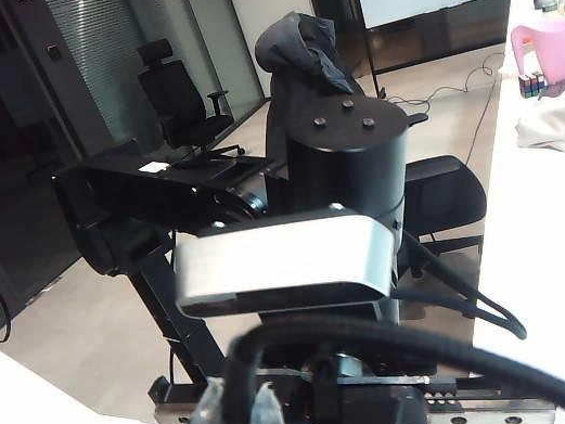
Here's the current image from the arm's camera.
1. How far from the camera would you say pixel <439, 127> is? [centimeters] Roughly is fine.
About 360 centimeters from the camera.
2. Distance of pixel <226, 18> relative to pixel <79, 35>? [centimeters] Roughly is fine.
I get 206 centimeters.
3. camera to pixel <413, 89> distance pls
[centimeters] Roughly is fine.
The camera is 459 centimeters from pixel <413, 89>.
